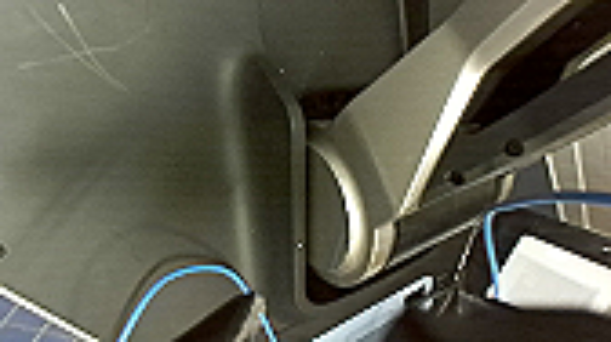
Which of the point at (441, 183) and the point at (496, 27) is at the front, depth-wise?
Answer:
It looks like the point at (496, 27) is nearer.
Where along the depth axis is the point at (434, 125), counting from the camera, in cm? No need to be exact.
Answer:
18 cm, roughly.
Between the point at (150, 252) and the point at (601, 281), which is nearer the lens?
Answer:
It's the point at (150, 252).
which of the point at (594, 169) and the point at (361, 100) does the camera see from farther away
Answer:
The point at (594, 169) is more distant.
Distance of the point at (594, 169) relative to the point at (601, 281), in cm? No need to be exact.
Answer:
Just about 76 cm.
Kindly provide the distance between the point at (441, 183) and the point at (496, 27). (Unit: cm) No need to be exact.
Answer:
About 9 cm, straight-line.
